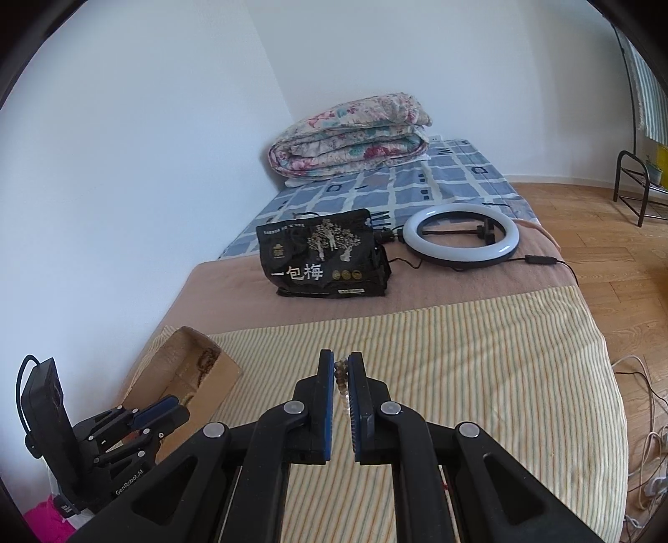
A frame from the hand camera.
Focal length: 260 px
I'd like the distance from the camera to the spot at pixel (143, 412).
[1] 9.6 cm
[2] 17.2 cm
[2]
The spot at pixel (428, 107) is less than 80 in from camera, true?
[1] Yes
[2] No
[1]
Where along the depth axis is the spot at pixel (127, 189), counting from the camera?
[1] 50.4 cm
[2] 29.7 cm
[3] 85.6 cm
[1]
